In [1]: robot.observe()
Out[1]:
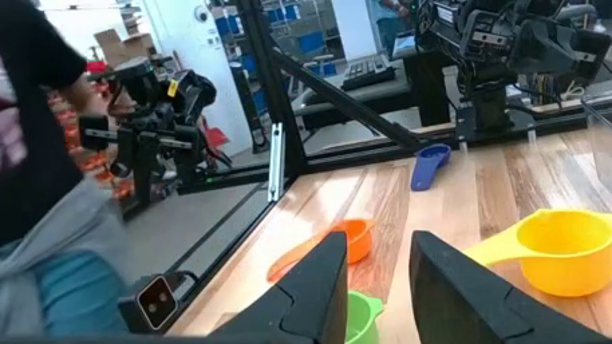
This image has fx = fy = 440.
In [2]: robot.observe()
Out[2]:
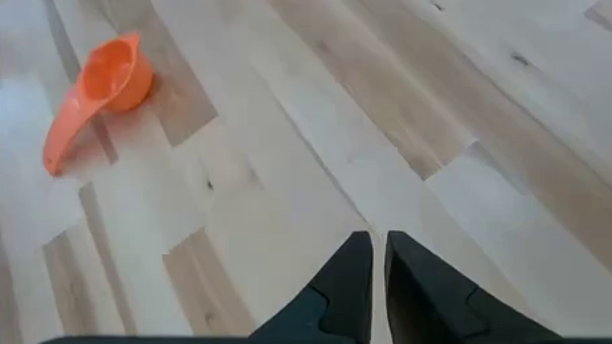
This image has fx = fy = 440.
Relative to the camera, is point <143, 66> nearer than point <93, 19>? yes
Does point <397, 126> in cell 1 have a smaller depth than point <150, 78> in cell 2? no
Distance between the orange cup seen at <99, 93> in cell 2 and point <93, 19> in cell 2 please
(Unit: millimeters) 143 mm
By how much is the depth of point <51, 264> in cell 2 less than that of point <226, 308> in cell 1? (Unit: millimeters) 124 mm
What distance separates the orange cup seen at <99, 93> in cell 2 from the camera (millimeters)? 371 mm
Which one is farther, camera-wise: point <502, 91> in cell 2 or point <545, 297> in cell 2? point <502, 91> in cell 2
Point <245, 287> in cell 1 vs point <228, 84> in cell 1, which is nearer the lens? point <245, 287> in cell 1
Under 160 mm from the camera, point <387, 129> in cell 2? no
